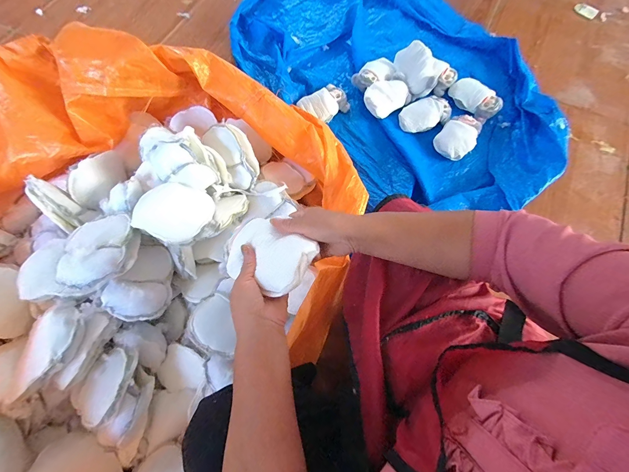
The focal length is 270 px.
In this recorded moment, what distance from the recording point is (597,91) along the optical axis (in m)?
0.998

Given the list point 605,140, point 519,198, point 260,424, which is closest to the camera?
point 260,424

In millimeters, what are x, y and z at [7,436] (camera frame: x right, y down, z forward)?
(-606, 395, 530)

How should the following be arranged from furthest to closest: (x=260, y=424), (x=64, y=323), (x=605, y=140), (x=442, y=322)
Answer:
1. (x=605, y=140)
2. (x=64, y=323)
3. (x=442, y=322)
4. (x=260, y=424)

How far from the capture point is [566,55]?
1.052 metres

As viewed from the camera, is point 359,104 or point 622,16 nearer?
point 359,104

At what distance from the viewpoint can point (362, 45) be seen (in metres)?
1.062

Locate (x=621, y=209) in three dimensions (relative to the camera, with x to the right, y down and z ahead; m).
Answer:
(0.962, -0.082, 0.841)

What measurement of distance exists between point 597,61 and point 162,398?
1858 mm

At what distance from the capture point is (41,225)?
690mm

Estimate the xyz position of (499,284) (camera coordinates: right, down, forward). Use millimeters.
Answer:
(232, 60, 337)

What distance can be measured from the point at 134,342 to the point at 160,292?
11.1cm

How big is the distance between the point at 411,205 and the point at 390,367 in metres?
0.247

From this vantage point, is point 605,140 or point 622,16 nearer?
point 605,140

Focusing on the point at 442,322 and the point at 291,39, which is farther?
the point at 291,39

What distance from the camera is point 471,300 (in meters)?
0.390

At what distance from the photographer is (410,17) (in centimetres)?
110.8

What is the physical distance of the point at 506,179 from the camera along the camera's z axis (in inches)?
33.17

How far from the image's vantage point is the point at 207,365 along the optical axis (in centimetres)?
57.0

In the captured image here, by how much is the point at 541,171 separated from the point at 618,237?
309 millimetres

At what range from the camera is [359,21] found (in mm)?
1059

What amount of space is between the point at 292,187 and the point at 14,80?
68.8 cm

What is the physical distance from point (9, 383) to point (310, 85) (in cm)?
113.8
